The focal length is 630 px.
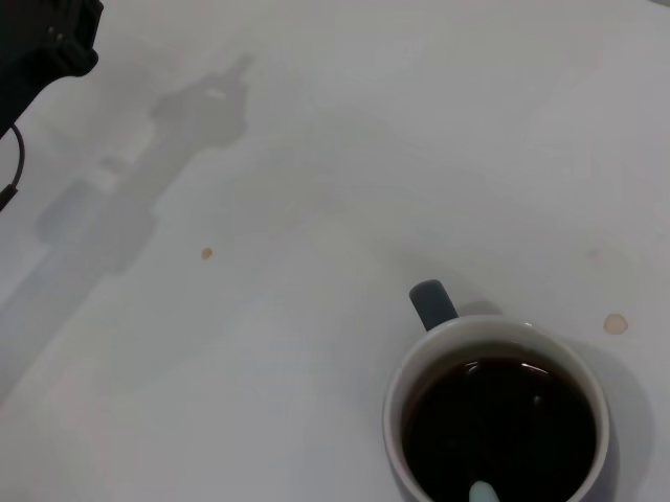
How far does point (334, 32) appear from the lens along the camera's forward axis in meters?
0.48

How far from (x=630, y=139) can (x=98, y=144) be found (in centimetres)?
37.5

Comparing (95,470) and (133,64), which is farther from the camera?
(133,64)

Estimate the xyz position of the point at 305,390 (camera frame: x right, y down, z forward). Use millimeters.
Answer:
(-20, 74, 341)

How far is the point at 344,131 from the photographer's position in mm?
426

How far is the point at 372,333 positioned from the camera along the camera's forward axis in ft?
1.14

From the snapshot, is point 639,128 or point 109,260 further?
point 109,260

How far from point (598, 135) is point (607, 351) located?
132 millimetres

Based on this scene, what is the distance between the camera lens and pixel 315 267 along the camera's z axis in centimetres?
37.9

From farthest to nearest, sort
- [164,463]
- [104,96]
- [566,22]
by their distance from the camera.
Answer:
[104,96] > [566,22] > [164,463]

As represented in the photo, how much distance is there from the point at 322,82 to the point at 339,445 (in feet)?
0.85

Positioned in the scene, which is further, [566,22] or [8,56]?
[566,22]

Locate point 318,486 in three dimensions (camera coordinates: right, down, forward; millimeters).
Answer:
(-12, 115, 314)

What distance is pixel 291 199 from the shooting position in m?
0.41

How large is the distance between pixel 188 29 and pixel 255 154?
16.6cm

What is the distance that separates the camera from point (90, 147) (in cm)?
49.5

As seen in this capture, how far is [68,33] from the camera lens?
315 mm

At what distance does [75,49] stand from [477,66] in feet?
0.80

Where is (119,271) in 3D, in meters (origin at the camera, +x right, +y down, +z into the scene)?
(-0.147, 0.012, 0.422)

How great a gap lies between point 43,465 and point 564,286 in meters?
0.31

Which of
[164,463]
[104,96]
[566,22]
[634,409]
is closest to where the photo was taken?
[634,409]

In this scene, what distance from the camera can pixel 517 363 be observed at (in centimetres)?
27.9

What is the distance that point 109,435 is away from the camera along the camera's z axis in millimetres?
362
